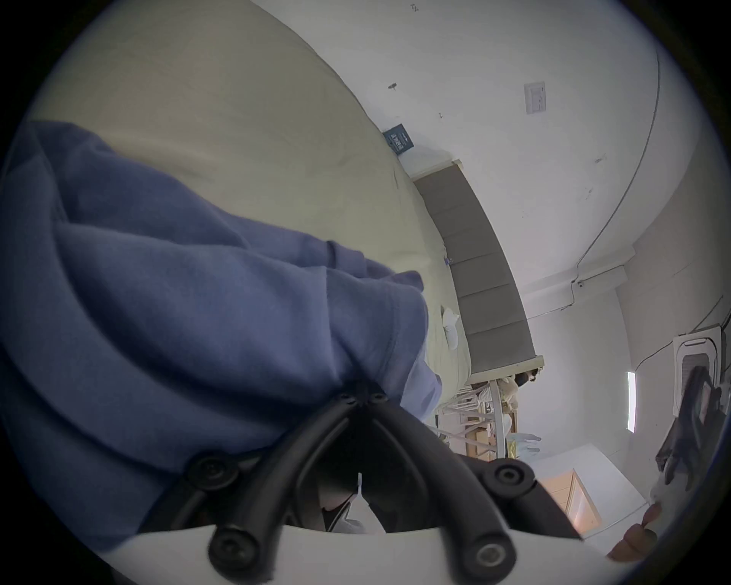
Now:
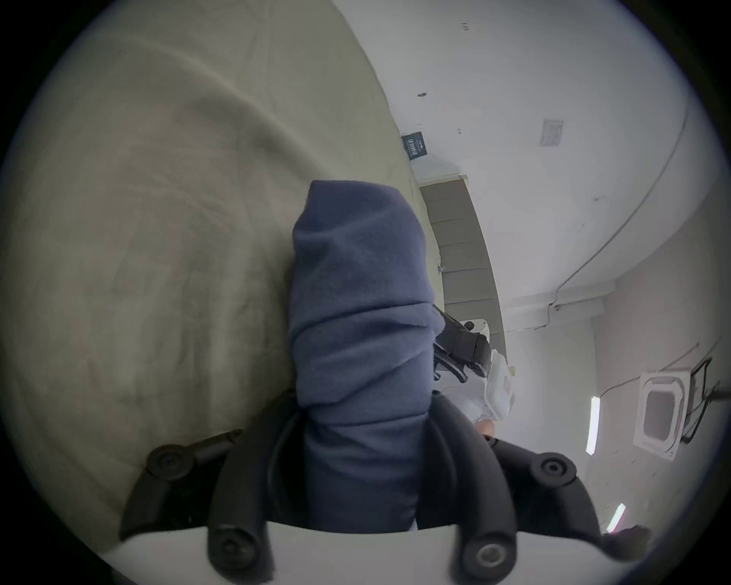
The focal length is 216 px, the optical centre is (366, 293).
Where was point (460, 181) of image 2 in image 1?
[454, 167]
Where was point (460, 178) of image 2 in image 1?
[454, 164]
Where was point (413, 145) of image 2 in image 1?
[397, 139]
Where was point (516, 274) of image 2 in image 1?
[532, 255]
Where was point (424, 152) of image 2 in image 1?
[410, 144]
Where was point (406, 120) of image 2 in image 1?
[383, 115]
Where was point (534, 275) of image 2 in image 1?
[551, 254]
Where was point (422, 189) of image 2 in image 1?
[416, 182]
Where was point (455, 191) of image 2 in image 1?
[450, 178]
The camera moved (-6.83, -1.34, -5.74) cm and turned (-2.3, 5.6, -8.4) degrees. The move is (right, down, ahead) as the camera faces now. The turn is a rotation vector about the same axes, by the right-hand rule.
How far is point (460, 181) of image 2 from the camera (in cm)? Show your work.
Same point in image 1: (454, 167)
Lens distortion: too large to triangulate
Depth ≈ 115.7 cm
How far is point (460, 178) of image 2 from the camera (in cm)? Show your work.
Same point in image 1: (454, 164)
Lens distortion: too large to triangulate
Depth ≈ 116.5 cm
